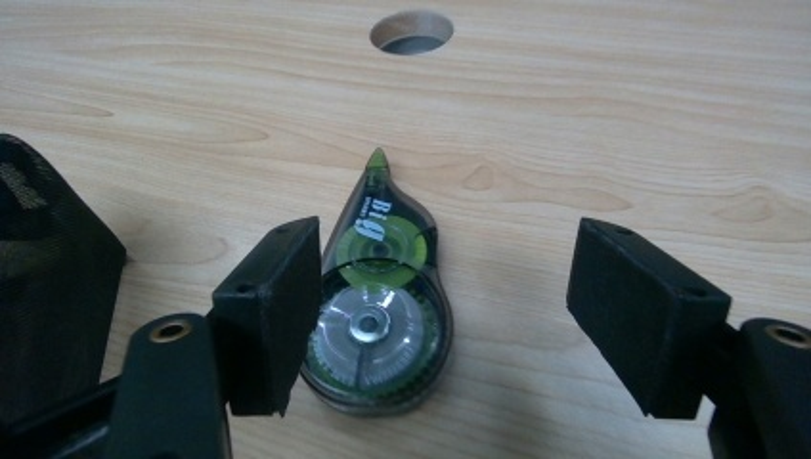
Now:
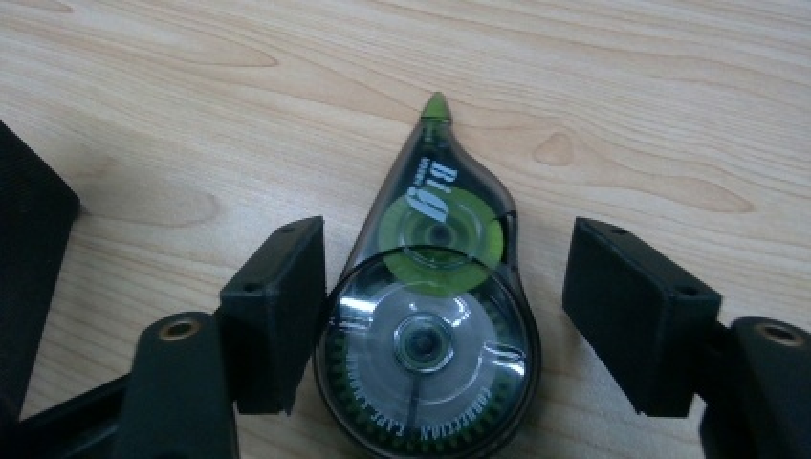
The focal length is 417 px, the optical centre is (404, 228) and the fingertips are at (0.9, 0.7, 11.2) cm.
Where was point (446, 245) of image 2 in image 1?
[385, 256]
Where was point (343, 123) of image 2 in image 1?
[318, 176]
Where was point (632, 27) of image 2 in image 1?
[540, 80]
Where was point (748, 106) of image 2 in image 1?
[630, 130]
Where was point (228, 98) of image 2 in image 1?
[232, 166]
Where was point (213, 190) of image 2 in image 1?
[223, 234]
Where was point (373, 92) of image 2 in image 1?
[341, 150]
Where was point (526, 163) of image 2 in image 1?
[457, 190]
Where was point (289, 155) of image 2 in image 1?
[279, 204]
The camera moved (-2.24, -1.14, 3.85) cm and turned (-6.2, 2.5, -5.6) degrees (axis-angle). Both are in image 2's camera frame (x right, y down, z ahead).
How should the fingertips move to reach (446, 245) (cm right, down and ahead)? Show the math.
In image 1: (385, 256)
Lens distortion: small
With the camera's turn undone = (385, 256) rotated by (6.2, -2.5, 5.6) degrees = (366, 208)
Shift in x = 366 - 446 = -80 px
Pixels from centre = 366 - 404 = -38 px
Depth = (focal length × move right - pixels from centre × move ahead) / shift = (417 × (-2.24) - (-38) × 3.85) / (-80) = (-934.08 - (-146.3)) / (-80) = -787.78 / (-80) = 9.8 cm
Right of the camera = (x - centre x) × depth / focal length = (446 - 404) × 9.8 / 417 = 1.0 cm
Down from the camera = (y - centre y) × depth / focal length = (245 - 228) × 9.8 / 417 = 0.4 cm
Offset = (right, down, depth) - fingertips = (1.0, 0.4, 9.8) - (0.9, 0.7, 11.2) = (0.1, -0.3, -1.4) cm
Between the fingers? yes
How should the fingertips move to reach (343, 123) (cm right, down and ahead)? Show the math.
In image 1: (318, 176)
Lens distortion: small
With the camera's turn undone = (318, 176) rotated by (6.2, -2.5, 5.6) degrees = (305, 119)
Shift in x = 305 - 343 = -38 px
Pixels from centre = 305 - 404 = -99 px
Depth = (focal length × move right - pixels from centre × move ahead) / shift = (417 × (-2.24) - (-99) × 3.85) / (-38) = (-934.08 - (-381.15)) / (-38) = -552.93 / (-38) = 14.6 cm
Right of the camera = (x - centre x) × depth / focal length = (343 - 404) × 14.6 / 417 = -2.1 cm
Down from the camera = (y - centre y) × depth / focal length = (123 - 228) × 14.6 / 417 = -3.7 cm
Offset = (right, down, depth) - fingertips = (-2.1, -3.7, 14.6) - (0.9, 0.7, 11.2) = (-3.0, -4.4, 3.4) cm
Between the fingers? no
